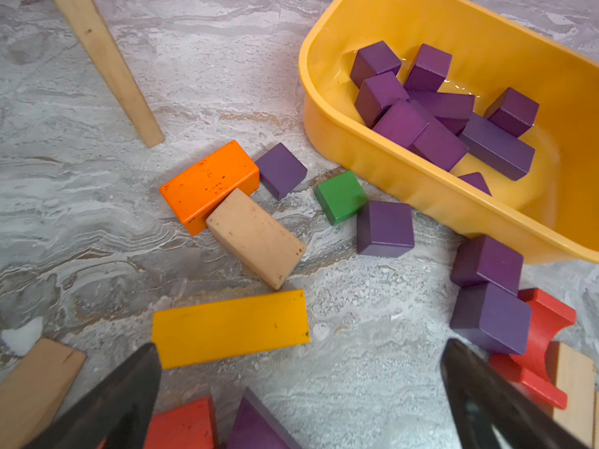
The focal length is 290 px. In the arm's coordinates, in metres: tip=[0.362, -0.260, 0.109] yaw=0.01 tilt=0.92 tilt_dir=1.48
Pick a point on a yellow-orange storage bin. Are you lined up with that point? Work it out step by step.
Yellow-orange storage bin: at (582, 209)
Going straight down, the gripper lands at: (283, 346)
Error right in the image ~ 0.224 m
Error up in the image ~ 0.087 m
Image right, in the arm's axes = (cos(yaw), sin(yaw)) = (cos(0.01), sin(0.01)) = (1.000, 0.010)
Image up, in the arm's axes = (-sin(yaw), cos(yaw)) = (-0.010, 1.000)
Move = error right * image right + error up * image up = 0.224 * (1.000, 0.010) + 0.087 * (-0.010, 1.000) = (0.223, 0.089) m
Target = tip + move = (0.362, -0.260) + (0.223, 0.089) = (0.585, -0.171) m
Length of the move = sqrt(0.223**2 + 0.089**2) = 0.240 m
Lined up (within 0.02 m)? 0.240 >= 0.02, so no
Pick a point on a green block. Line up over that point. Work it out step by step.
Green block: at (340, 194)
Going straight down, the gripper lands at: (283, 346)
Error right in the image ~ 0.040 m
Error up in the image ~ 0.093 m
Image right, in the arm's axes = (cos(yaw), sin(yaw)) = (cos(0.01), sin(0.01)) = (1.000, 0.010)
Image up, in the arm's axes = (-sin(yaw), cos(yaw)) = (-0.010, 1.000)
Move = error right * image right + error up * image up = 0.040 * (1.000, 0.010) + 0.093 * (-0.010, 1.000) = (0.039, 0.093) m
Target = tip + move = (0.362, -0.260) + (0.039, 0.093) = (0.401, -0.167) m
Length of the move = sqrt(0.039**2 + 0.093**2) = 0.101 m
Lined up before moving (within 0.02 m)? 0.101 >= 0.02, so no
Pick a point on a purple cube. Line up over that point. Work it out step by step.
Purple cube: at (383, 218)
Going straight down, the gripper lands at: (283, 346)
Error right in the image ~ 0.064 m
Error up in the image ~ 0.071 m
Image right, in the arm's axes = (cos(yaw), sin(yaw)) = (cos(0.01), sin(0.01)) = (1.000, 0.010)
Image up, in the arm's axes = (-sin(yaw), cos(yaw)) = (-0.010, 1.000)
Move = error right * image right + error up * image up = 0.064 * (1.000, 0.010) + 0.071 * (-0.010, 1.000) = (0.063, 0.072) m
Target = tip + move = (0.362, -0.260) + (0.063, 0.072) = (0.425, -0.188) m
Length of the move = sqrt(0.063**2 + 0.072**2) = 0.096 m
Lined up before moving (within 0.02 m)? 0.096 >= 0.02, so no
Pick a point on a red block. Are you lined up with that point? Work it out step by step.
Red block: at (522, 370)
Going straight down, the gripper lands at: (283, 346)
Error right in the image ~ 0.140 m
Error up in the image ~ -0.012 m
Image right, in the arm's axes = (cos(yaw), sin(yaw)) = (cos(0.01), sin(0.01)) = (1.000, 0.010)
Image up, in the arm's axes = (-sin(yaw), cos(yaw)) = (-0.010, 1.000)
Move = error right * image right + error up * image up = 0.140 * (1.000, 0.010) + (-0.012) * (-0.010, 1.000) = (0.140, -0.011) m
Target = tip + move = (0.362, -0.260) + (0.140, -0.011) = (0.502, -0.271) m
Length of the move = sqrt(0.140**2 + (-0.011)**2) = 0.140 m
Lined up (within 0.02 m)? 0.140 >= 0.02, so no
